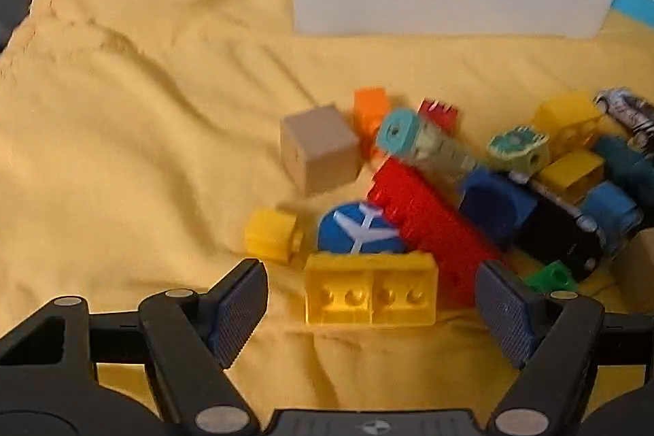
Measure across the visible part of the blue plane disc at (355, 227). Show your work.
Real size ~ 3.3 cm
Edge pixels: (317, 227), (395, 227)
Apparent size = 395 - 317 = 78 px
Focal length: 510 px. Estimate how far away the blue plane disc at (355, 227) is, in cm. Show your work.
Distance from the camera = focal length * real size / apparent size = 510 * 3.3 / 78 = 21.6 cm
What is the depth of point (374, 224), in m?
0.213
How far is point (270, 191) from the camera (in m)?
0.230
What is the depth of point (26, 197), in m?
0.210
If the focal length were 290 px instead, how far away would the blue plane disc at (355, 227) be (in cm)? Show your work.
Distance from the camera = focal length * real size / apparent size = 290 * 3.3 / 78 = 12.3 cm
